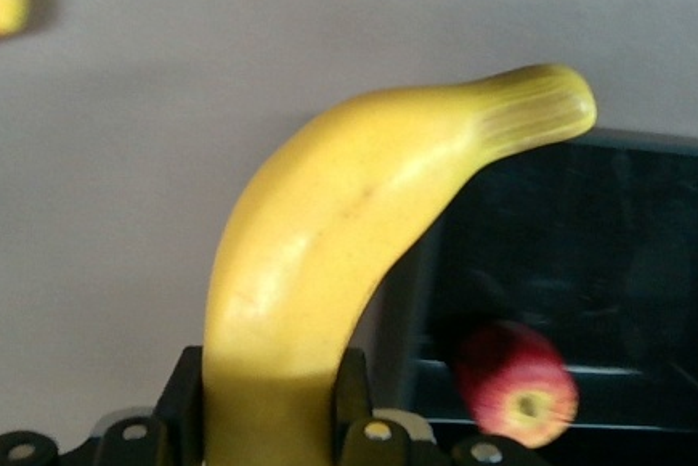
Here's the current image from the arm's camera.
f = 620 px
Quick one: is the apple at (515,380) under 5 cm wide? Write 1 for yes and 0 for no.
0
Is the apple at (515,380) or the banana at (337,277) the nearer one?
banana
distance camera the box at (658,200)
Report lengths in centimetres.
41.3
